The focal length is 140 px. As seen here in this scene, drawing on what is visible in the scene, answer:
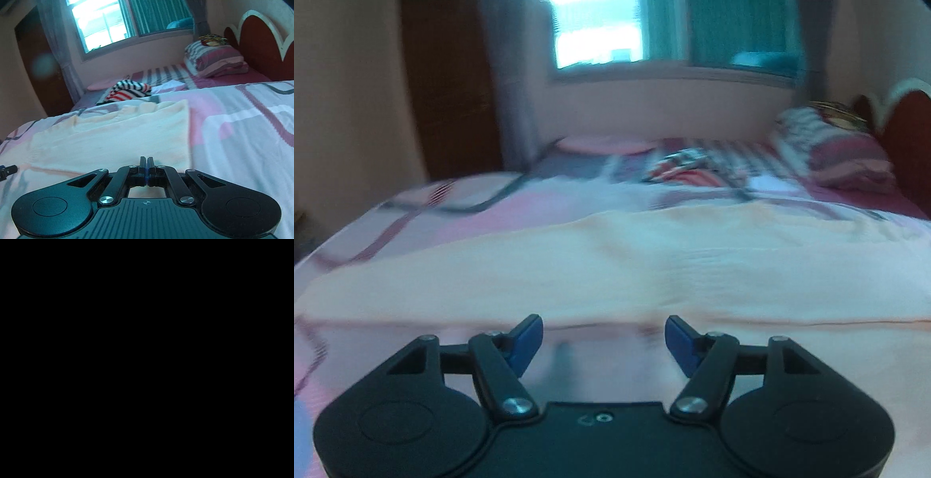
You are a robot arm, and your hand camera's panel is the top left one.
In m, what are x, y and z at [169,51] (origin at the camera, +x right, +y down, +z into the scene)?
(0.279, -0.962, 1.544)

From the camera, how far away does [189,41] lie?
1.45m

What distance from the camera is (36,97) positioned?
1947 mm

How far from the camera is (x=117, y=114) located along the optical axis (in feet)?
0.99

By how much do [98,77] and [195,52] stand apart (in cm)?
132.2

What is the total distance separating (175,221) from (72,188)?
0.05m

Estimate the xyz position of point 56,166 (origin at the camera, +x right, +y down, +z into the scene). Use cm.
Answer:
(-17.3, 7.4, 20.9)

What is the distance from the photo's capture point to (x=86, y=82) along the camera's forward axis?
71.43 inches

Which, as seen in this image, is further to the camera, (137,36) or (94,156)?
(137,36)

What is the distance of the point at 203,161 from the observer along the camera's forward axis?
15.5 centimetres

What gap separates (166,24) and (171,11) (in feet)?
0.77

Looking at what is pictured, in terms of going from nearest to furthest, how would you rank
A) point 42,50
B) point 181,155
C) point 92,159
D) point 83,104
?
point 181,155
point 92,159
point 83,104
point 42,50

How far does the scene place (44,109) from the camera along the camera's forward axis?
6.936ft

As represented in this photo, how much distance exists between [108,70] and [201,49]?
1.23m

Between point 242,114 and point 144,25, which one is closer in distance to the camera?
point 242,114

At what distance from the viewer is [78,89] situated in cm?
177.8

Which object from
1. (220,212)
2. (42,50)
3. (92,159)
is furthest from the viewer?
(42,50)

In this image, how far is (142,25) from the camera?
5.008ft

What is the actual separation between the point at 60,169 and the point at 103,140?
0.10m

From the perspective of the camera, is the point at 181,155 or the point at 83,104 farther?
the point at 83,104

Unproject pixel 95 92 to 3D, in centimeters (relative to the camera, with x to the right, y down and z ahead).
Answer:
(-61.8, -40.8, 150.9)

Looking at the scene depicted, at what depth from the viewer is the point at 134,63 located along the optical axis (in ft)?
5.45

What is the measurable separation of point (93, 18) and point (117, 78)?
1060 mm
